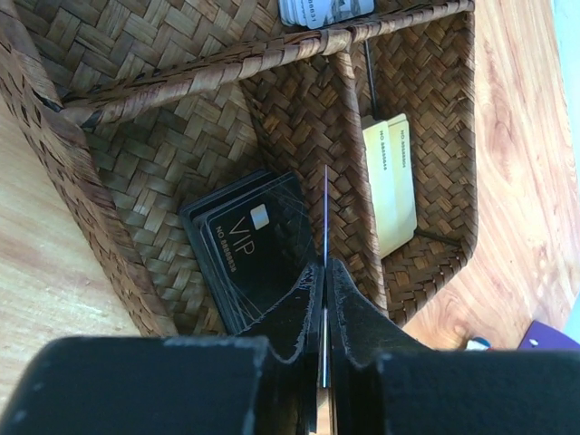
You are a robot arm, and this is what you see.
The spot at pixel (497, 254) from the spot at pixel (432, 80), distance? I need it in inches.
13.3
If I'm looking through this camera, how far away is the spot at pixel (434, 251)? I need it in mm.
258
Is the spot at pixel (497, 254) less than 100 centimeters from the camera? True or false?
true
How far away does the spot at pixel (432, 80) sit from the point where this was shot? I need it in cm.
21.9
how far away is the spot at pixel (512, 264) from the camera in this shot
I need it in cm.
51.2
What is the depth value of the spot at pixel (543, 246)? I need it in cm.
57.8
